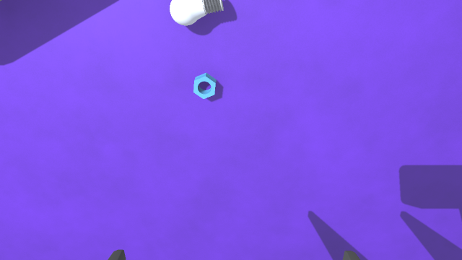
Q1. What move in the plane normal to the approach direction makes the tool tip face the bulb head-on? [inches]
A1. left 1, then up 2

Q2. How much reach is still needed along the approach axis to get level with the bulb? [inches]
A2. 6

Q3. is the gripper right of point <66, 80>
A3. yep

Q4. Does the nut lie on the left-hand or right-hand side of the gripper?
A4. left

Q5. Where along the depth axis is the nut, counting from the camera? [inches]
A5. 10

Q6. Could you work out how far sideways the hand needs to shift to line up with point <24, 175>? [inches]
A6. left 7

